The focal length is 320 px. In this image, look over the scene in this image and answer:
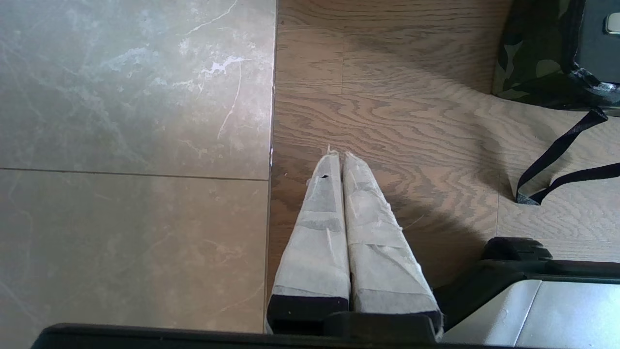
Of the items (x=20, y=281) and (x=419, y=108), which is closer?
(x=419, y=108)

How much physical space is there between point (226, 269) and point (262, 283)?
0.074 meters

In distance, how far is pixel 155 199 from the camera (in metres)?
0.610

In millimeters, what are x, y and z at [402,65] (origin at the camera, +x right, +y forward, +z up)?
(173, 597, 220)

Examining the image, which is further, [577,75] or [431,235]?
[431,235]

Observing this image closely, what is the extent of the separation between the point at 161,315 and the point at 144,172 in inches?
11.34

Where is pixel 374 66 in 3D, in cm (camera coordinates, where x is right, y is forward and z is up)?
(11.9, 59.9, 21.8)

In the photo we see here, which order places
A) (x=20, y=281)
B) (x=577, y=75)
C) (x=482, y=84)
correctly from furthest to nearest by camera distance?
(x=20, y=281)
(x=482, y=84)
(x=577, y=75)

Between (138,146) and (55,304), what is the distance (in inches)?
14.74

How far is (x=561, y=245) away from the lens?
0.600m

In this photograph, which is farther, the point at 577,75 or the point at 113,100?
the point at 113,100

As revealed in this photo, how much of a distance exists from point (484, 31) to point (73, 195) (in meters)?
0.868

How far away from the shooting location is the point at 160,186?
608 mm

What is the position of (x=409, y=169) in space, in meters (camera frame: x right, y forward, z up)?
(0.188, 0.604, 0.019)

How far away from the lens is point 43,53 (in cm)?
61.4

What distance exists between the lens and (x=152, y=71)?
606 mm

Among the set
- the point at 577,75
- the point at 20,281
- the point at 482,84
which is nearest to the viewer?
the point at 577,75

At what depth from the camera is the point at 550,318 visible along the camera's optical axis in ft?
1.175

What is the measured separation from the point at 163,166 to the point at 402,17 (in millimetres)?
545

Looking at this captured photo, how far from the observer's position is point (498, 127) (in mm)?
596

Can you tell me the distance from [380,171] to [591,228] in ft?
1.377

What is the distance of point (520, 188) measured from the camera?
0.593 meters

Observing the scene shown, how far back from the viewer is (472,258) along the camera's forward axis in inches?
23.88
